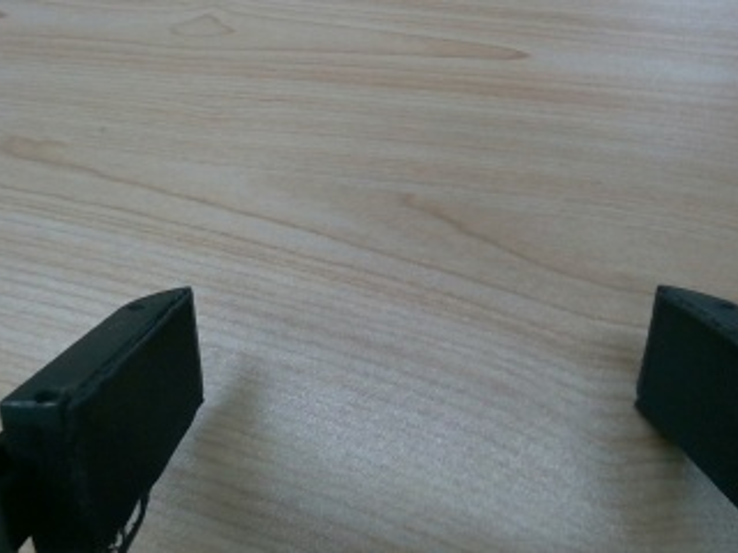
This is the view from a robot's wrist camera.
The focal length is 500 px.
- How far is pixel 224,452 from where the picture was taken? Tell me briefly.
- Approximately 9.9 centimetres.
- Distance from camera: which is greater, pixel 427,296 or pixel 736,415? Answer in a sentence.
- That's pixel 427,296.
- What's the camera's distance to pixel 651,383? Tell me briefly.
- 8.7 centimetres or so.
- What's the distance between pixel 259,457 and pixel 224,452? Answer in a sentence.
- That's roughly 0.7 centimetres.
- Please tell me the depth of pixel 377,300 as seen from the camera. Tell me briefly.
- 11.2 centimetres from the camera.
